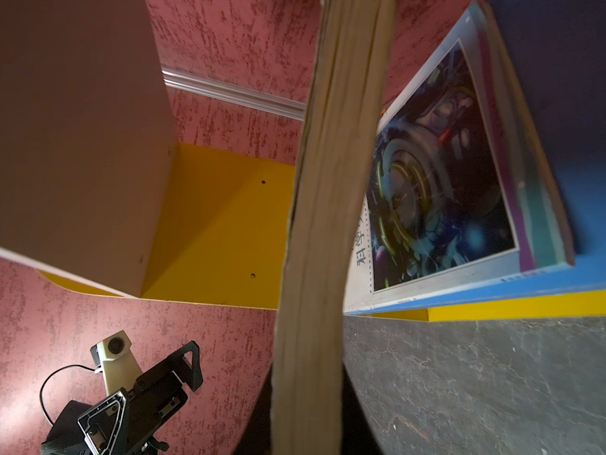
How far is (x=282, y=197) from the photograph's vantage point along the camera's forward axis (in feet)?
1.268

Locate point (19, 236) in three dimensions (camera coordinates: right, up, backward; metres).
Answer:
(-0.127, -0.004, -0.118)

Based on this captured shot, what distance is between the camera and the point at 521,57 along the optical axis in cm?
16.4

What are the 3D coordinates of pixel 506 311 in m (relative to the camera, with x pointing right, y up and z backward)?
(0.219, -0.084, -0.290)

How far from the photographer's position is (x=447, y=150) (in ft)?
0.677

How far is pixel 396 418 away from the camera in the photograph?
454 millimetres

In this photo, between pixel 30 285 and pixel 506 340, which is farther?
pixel 30 285

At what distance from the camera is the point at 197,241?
0.336 meters

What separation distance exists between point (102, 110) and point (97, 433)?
0.346 metres

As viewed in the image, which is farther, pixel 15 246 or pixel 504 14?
pixel 504 14

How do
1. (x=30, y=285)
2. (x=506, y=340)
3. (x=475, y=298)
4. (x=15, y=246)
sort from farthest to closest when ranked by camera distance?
(x=30, y=285) → (x=506, y=340) → (x=475, y=298) → (x=15, y=246)

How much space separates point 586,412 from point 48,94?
42.1 centimetres

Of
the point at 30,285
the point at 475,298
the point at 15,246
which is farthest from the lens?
the point at 30,285

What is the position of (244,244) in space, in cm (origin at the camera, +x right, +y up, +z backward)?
(-7.7, -2.0, -35.1)

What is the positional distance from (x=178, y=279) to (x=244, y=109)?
55.1 cm

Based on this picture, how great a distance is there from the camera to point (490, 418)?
303 mm

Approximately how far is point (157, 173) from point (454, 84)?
11.84 inches

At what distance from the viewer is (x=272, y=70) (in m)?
0.579

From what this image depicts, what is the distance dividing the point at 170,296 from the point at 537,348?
15.25 inches

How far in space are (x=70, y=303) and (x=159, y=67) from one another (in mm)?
679

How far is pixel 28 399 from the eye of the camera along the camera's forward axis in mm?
659

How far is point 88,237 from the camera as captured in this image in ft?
0.574

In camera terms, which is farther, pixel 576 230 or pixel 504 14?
pixel 504 14
